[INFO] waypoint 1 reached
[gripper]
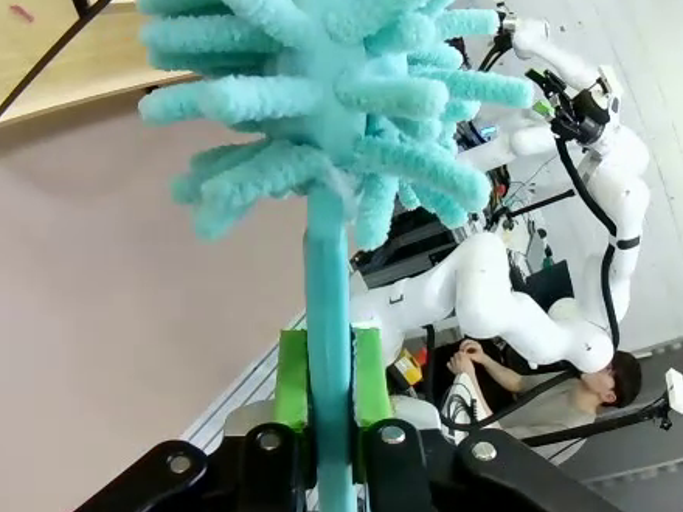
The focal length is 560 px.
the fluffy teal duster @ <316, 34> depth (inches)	4
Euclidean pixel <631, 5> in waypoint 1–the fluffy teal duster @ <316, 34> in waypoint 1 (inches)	142
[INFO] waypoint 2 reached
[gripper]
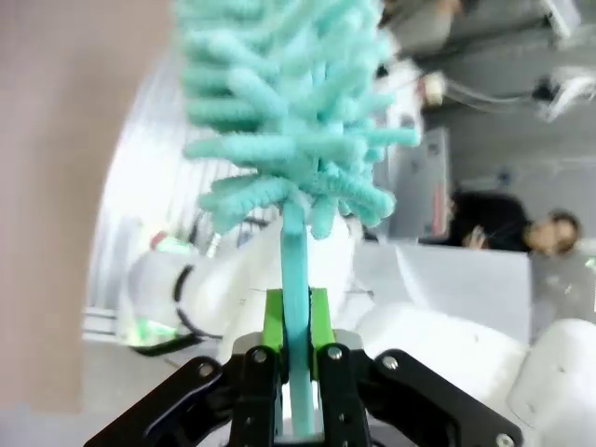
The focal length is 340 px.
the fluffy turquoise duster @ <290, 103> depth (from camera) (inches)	5
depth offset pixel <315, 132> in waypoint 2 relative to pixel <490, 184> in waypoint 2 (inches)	-85
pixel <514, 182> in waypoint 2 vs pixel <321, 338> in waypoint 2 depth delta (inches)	79
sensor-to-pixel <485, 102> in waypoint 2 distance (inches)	94
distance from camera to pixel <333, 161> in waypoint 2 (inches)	5
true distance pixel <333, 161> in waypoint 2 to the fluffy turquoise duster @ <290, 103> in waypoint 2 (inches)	1
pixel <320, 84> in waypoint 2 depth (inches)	4
